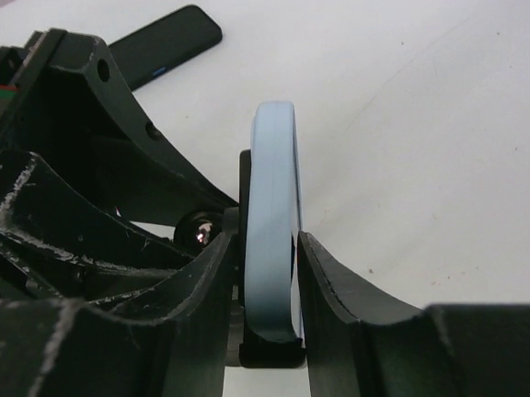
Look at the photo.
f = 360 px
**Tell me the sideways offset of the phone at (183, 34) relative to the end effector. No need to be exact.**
Left 11cm

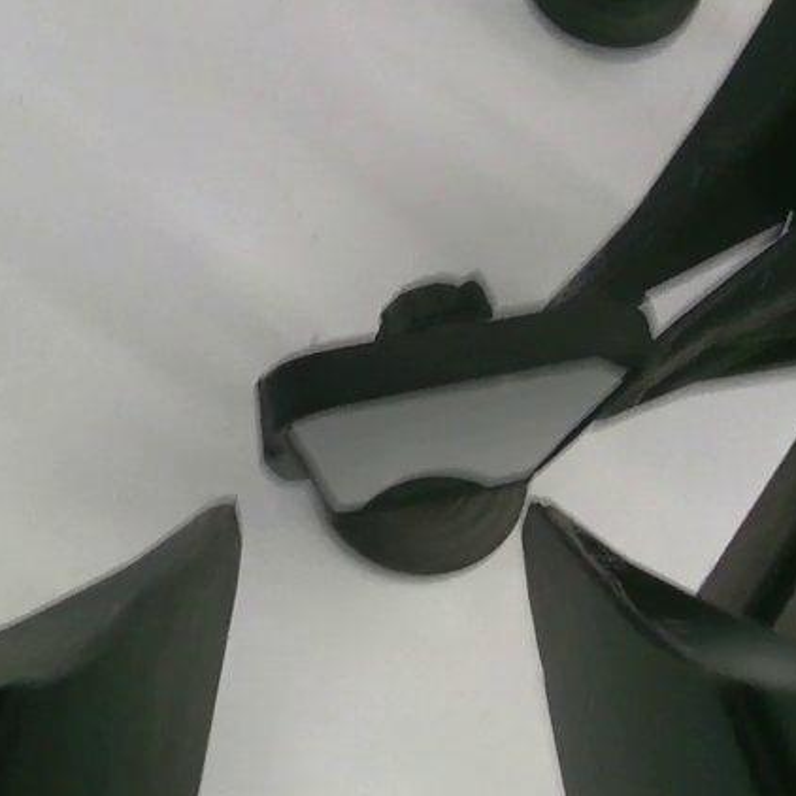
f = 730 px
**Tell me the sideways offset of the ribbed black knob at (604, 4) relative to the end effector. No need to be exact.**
Right 13cm

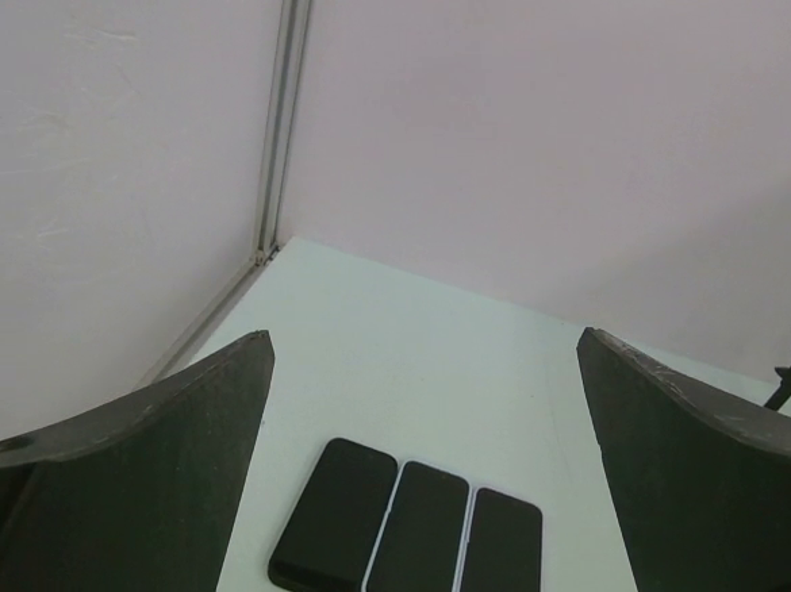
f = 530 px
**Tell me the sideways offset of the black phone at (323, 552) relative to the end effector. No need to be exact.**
Left 9cm

